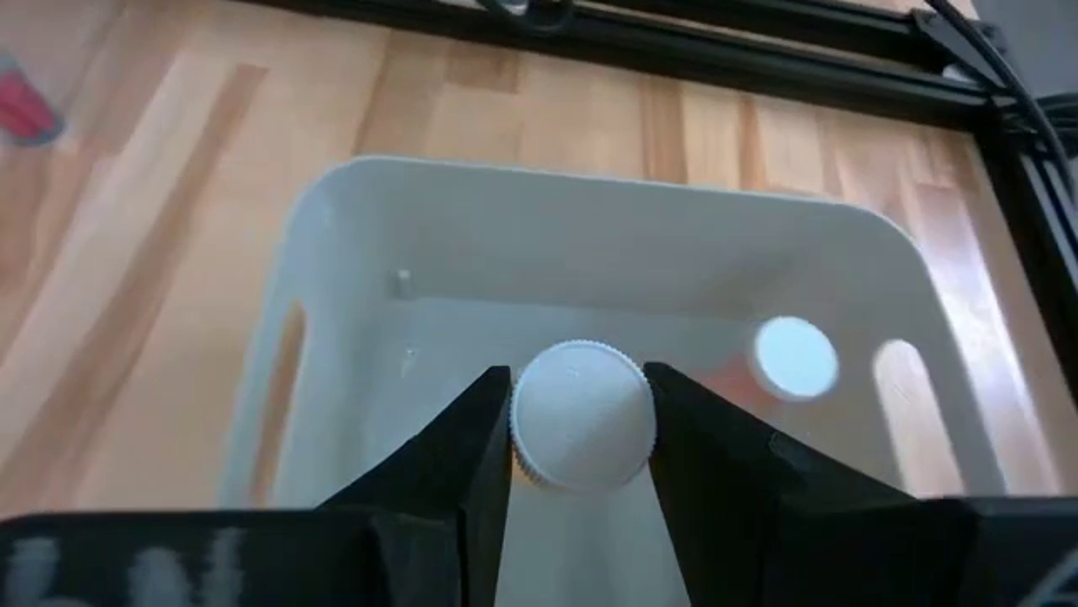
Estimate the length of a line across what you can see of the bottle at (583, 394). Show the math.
Physical size ≈ 2.7 cm
Opposite edges: (583, 341), (583, 493)
Size in the image = 493 − 341 = 152 px
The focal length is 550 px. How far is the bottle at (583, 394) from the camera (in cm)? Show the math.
Depth = focal length × physical size / size in the image = 550 × 2.7 / 152 = 9.8 cm
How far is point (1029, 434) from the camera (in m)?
0.240
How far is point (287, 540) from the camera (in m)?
0.035
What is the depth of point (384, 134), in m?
0.265
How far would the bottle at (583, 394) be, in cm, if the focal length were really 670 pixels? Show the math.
Depth = focal length × physical size / size in the image = 670 × 2.7 / 152 = 11.9 cm
